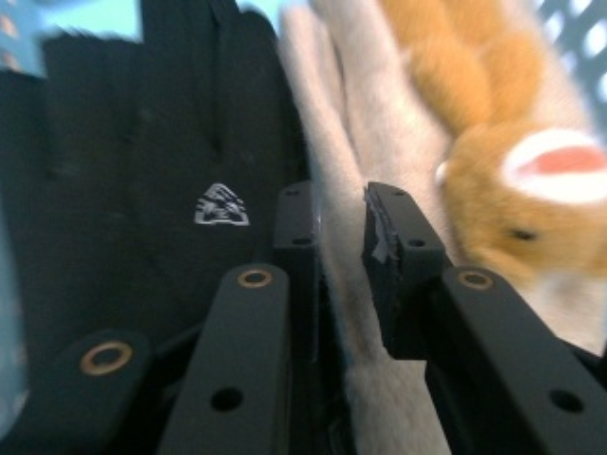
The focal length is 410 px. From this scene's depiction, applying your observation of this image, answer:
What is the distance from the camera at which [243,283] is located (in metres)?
0.075

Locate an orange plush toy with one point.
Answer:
(518, 162)

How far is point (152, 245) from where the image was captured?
120 mm

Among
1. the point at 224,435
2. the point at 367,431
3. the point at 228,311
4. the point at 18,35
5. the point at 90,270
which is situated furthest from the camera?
the point at 18,35

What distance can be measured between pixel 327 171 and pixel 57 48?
96 mm

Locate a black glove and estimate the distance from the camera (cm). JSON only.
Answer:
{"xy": [150, 133], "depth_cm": 12.6}

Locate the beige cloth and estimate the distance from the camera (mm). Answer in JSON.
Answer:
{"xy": [336, 143], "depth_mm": 118}

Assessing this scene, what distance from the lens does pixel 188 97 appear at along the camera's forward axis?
0.131m

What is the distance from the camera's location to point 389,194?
0.328 ft

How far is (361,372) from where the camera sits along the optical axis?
103mm

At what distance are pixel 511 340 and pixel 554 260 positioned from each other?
5.4 cm

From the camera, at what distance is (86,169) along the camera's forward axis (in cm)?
12.4

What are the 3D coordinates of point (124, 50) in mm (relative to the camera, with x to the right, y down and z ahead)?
(-58, -58, 135)

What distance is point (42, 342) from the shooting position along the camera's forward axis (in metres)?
0.124

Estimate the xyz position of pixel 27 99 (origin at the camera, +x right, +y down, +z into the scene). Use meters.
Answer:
(-0.088, -0.041, 0.132)

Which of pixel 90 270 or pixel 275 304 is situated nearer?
pixel 275 304

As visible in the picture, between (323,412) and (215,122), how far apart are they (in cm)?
9.5

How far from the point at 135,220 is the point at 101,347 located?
0.065m

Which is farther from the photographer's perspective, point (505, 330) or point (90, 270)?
point (90, 270)

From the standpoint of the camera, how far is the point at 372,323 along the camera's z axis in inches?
4.10
